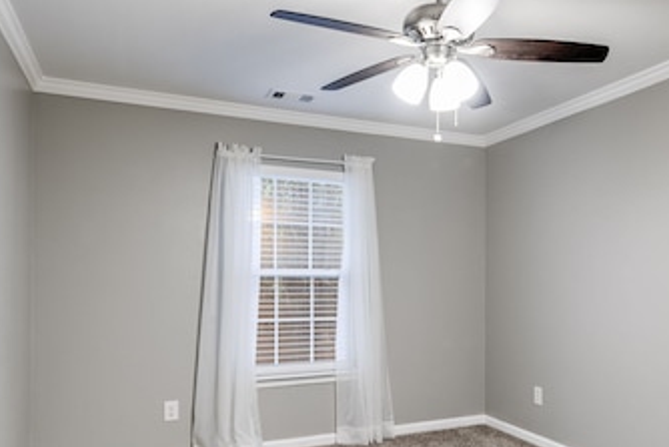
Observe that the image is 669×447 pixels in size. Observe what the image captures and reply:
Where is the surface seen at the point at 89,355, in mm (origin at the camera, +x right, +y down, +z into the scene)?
(-1458, 816, 3945)

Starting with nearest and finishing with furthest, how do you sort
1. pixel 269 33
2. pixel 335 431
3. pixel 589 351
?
pixel 269 33 < pixel 589 351 < pixel 335 431

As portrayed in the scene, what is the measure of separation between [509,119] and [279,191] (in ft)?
5.61

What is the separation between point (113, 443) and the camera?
3.93m

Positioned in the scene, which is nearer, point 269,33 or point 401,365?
point 269,33

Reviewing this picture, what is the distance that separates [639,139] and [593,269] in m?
0.83

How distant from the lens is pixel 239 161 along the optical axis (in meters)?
4.27

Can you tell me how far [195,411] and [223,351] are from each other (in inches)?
17.0

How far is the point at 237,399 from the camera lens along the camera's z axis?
4056 mm

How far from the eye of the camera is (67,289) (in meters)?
3.93

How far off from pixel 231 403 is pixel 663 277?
9.04 ft

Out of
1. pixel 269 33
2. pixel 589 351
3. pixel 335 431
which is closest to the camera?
pixel 269 33

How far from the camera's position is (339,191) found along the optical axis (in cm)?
458

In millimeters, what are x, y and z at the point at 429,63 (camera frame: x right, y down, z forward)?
(370, -600, 2379)

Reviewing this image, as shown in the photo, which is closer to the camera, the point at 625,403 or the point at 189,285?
the point at 625,403

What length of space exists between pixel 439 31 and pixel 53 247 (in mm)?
2782

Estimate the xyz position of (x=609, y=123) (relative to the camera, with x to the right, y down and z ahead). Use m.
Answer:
(1.68, -0.61, 3.63)

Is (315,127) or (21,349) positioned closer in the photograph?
(21,349)

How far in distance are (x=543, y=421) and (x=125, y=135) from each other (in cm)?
332

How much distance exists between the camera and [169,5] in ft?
9.33

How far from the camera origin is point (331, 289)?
453 centimetres

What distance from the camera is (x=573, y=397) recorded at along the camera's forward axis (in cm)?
375

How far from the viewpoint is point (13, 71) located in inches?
132
